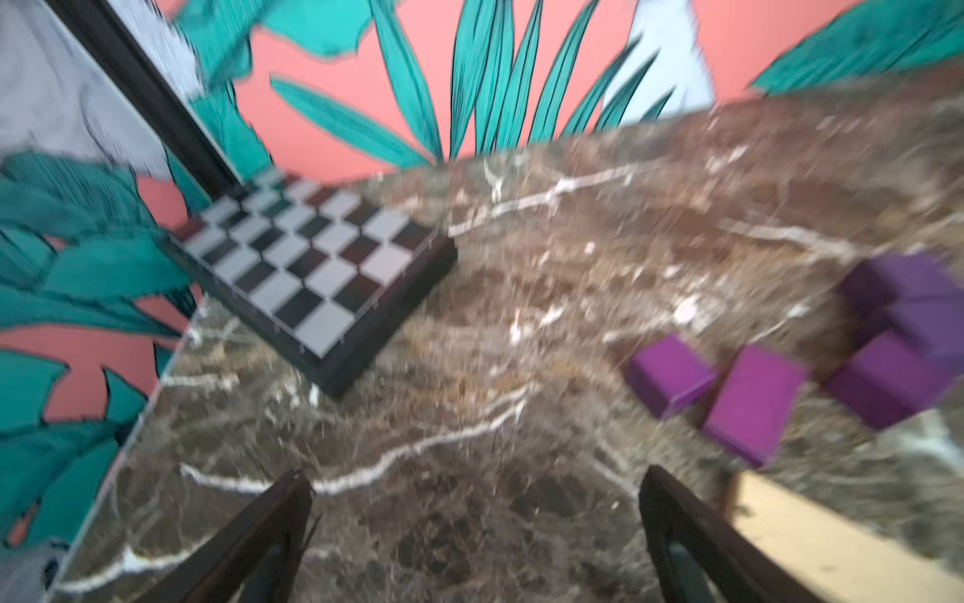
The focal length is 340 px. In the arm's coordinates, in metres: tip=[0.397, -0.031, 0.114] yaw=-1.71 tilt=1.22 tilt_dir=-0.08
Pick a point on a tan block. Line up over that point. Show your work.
Tan block: pixel (814, 533)
Where the gripper would land: (506, 544)
Offset right in the image: about 0.131 m
Offset up in the image: about -0.002 m
Image right, in the arm's axes = (cos(yaw), sin(yaw)) = (cos(-1.71), sin(-1.71)) = (-0.139, -0.990)
Image up, in the arm's axes = (-sin(yaw), cos(yaw)) = (0.990, -0.139)
Move = offset right * image right + offset up * image up = 0.131 * (-0.139, -0.990) + (-0.002) * (0.990, -0.139) = (-0.020, -0.129) m
Target = tip + move = (0.397, -0.031) + (-0.020, -0.129) = (0.377, -0.160) m
Length of the move = sqrt((-0.020)^2 + (-0.129)^2) = 0.131 m
Lined up before the move (within 0.02 m)? 0.131 >= 0.02, so no
